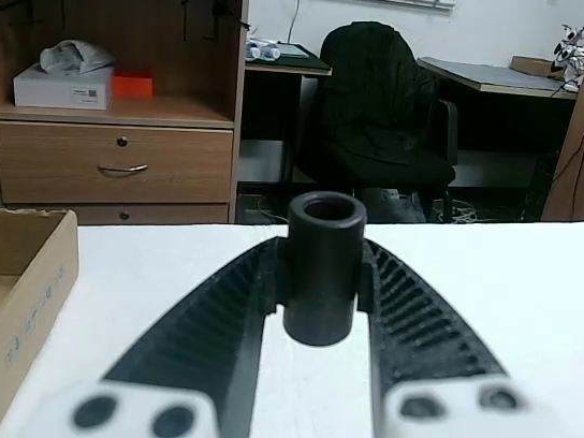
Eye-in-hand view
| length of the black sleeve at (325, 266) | 42mm. |
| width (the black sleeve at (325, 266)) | 18mm. |
